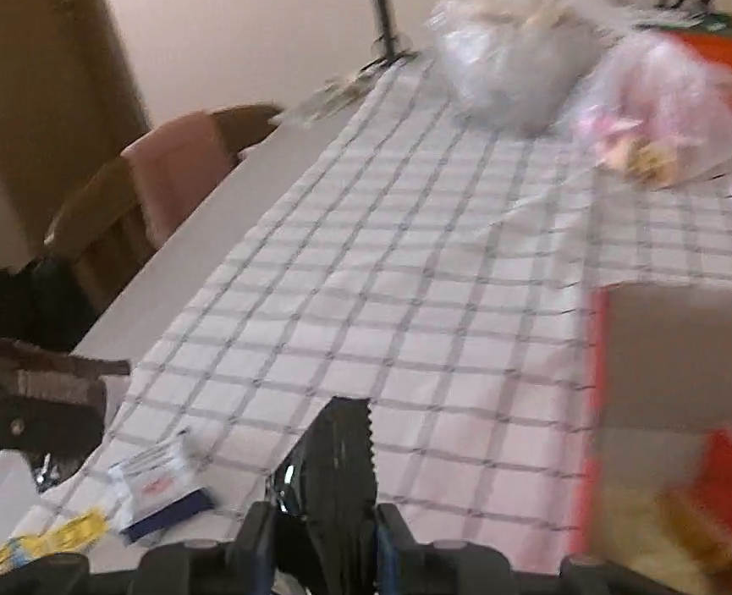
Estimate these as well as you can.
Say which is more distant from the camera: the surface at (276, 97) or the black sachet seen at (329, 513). The surface at (276, 97).
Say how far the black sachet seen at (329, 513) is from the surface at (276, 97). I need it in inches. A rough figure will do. Approx. 49 in.
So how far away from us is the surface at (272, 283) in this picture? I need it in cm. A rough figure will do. Approx. 59 cm.
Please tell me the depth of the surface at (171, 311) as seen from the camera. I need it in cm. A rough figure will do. Approx. 58 cm.
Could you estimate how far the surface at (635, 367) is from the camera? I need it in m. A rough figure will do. Approx. 0.35 m.
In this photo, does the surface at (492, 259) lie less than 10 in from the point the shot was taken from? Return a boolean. False
